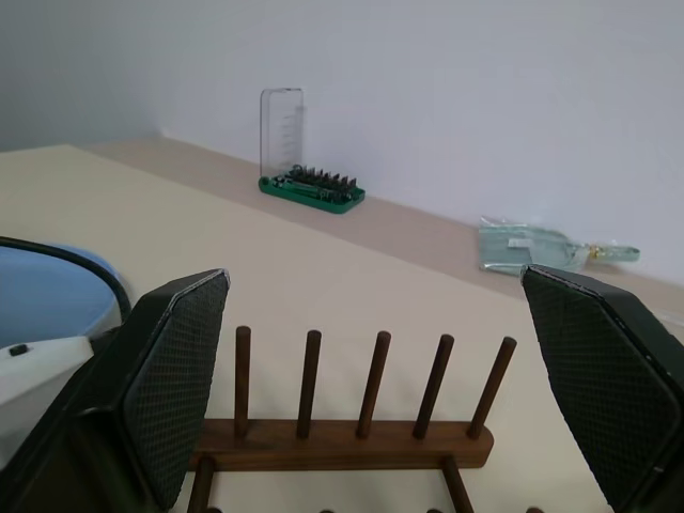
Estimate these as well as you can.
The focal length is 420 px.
measured depth of pixel [588, 304]:
7.6 centimetres
measured depth of pixel [226, 462]:
23.8 centimetres
range pixel [588, 304] to pixel [311, 155]:
71.7 centimetres
farther from lens, pixel [257, 173] or pixel [212, 480]:
Pixel [257, 173]
pixel [335, 472] z-depth:
24.9 centimetres
greater camera distance (pixel [467, 445], pixel [311, 155]):
Pixel [311, 155]
distance pixel [226, 462] to pixel [212, 480]:
1.1 centimetres
